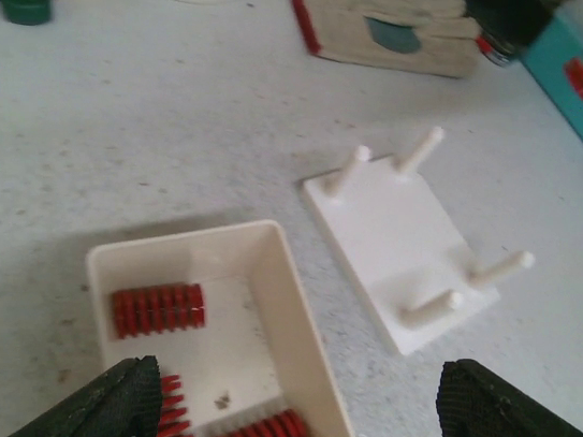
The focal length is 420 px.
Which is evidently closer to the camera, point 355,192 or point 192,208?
point 192,208

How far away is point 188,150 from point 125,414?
0.972 feet

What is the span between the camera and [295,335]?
0.249 metres

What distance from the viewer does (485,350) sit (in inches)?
13.41

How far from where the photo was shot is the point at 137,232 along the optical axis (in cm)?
30.4

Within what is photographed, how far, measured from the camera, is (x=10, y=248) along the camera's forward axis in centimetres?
27.2

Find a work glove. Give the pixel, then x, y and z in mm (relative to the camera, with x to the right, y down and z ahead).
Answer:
(392, 29), at (122, -228, 511)

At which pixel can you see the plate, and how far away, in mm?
(403,244), 350 mm

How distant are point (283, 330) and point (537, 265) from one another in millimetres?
289

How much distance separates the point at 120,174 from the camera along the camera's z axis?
323mm

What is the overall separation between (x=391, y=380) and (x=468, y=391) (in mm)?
246

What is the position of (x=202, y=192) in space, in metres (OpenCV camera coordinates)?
(-0.071, -0.020, 0.336)

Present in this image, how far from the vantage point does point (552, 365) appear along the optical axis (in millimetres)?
353

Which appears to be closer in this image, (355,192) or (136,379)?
(136,379)

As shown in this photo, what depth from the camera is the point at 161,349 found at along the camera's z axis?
26.8 centimetres

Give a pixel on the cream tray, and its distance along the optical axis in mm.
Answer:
(306, 340), 236 mm

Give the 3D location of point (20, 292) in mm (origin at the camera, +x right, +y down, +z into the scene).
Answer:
(-169, 46, 261)

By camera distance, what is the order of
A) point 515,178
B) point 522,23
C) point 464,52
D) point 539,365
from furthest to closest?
1. point 522,23
2. point 464,52
3. point 515,178
4. point 539,365

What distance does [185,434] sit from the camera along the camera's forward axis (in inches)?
9.72

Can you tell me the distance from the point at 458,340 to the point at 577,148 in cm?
35.3
